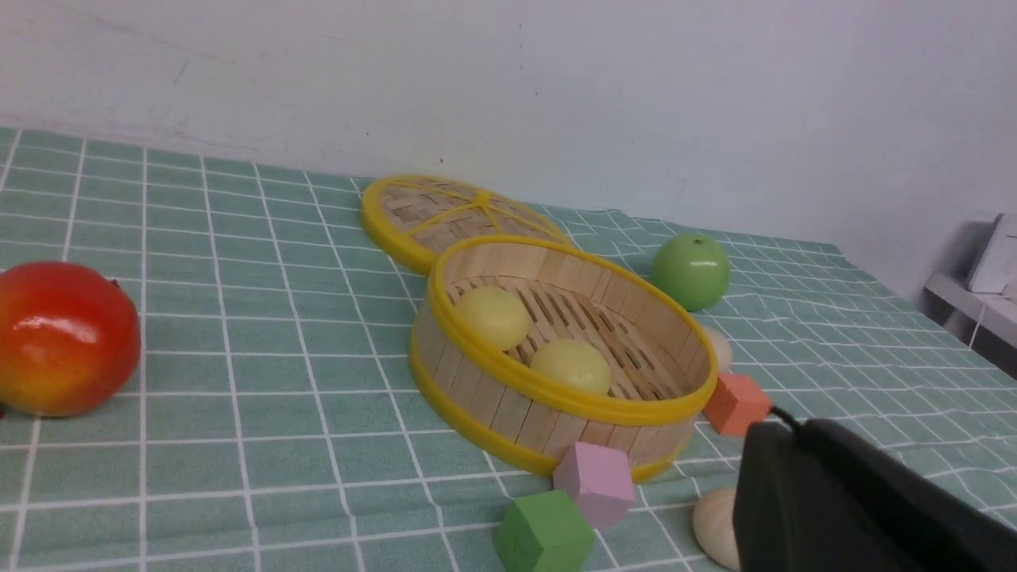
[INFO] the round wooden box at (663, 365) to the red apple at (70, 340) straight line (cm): 41
